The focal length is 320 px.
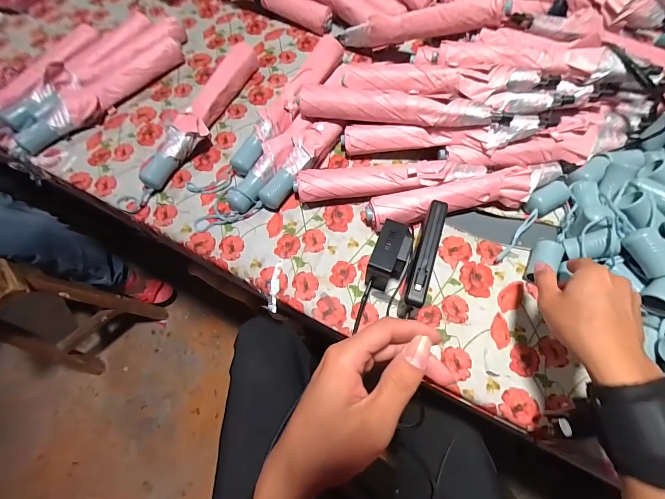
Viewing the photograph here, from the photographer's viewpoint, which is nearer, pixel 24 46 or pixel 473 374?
pixel 473 374

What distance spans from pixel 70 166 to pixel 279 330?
473 millimetres

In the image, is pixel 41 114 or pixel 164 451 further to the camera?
pixel 164 451

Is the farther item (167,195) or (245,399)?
(167,195)

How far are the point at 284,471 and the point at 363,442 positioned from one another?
0.055 metres

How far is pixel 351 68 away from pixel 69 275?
89.7 cm

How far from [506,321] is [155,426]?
1.120 m

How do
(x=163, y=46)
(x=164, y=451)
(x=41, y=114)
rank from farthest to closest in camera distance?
(x=164, y=451), (x=163, y=46), (x=41, y=114)

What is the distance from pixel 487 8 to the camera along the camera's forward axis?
1.623ft

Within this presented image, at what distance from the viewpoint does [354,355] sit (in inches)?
8.94

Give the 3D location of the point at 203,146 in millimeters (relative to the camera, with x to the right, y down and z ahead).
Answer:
(-231, -184, 584)

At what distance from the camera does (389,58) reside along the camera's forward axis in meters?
0.657

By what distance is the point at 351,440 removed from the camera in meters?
0.207

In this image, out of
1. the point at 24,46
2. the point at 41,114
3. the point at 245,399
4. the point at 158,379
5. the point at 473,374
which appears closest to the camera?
the point at 473,374

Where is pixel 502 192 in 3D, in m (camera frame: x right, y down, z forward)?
(0.256, -0.086, 0.479)

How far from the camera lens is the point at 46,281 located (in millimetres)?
833

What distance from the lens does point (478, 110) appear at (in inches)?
18.77

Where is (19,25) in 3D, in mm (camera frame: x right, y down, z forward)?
(-695, -499, 732)

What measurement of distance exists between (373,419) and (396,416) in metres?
0.016

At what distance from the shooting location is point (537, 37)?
1.675ft

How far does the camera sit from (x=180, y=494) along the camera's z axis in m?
1.023

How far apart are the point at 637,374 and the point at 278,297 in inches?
15.40

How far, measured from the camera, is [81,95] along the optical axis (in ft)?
1.932
